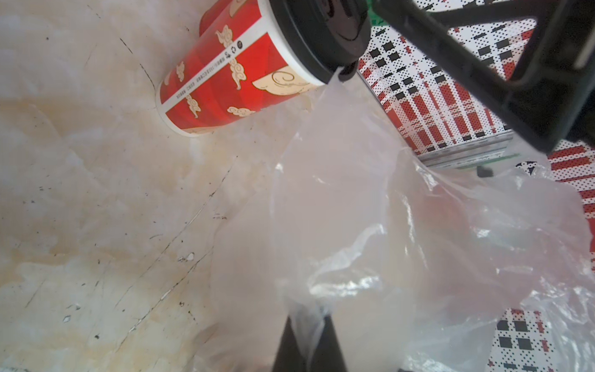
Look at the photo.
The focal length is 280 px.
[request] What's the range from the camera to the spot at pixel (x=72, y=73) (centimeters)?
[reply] Roughly 21.4 centimeters from the viewpoint.
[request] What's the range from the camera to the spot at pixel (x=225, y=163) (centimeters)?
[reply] Roughly 30.8 centimeters from the viewpoint.
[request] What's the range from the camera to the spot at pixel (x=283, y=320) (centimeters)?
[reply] Roughly 32.0 centimeters from the viewpoint.
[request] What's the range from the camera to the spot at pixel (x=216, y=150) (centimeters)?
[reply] Roughly 30.1 centimeters from the viewpoint.
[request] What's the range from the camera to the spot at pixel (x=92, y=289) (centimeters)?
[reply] Roughly 20.7 centimeters from the viewpoint.
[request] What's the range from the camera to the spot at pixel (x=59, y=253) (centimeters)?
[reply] Roughly 19.6 centimeters from the viewpoint.
